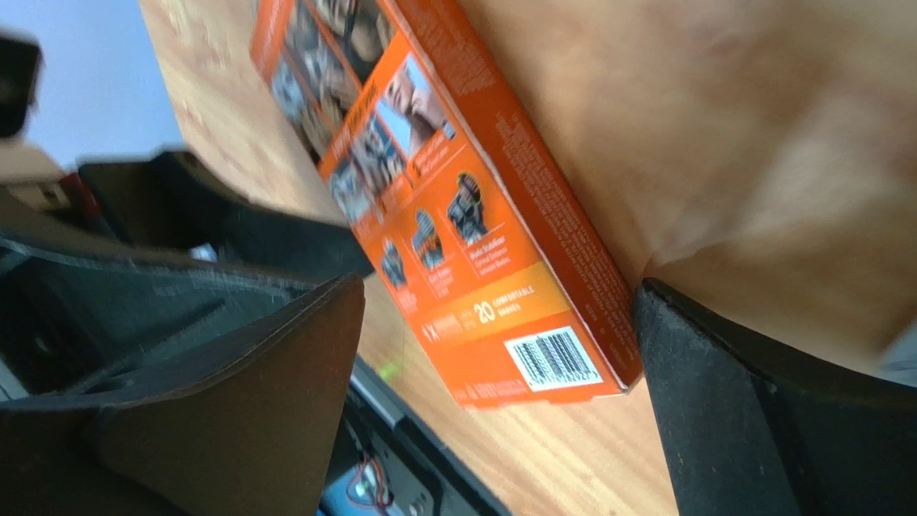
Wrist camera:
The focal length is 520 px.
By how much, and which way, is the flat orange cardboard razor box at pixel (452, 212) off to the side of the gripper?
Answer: 0.5 inches left.
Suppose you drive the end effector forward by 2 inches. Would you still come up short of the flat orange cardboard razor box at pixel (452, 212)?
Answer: No.
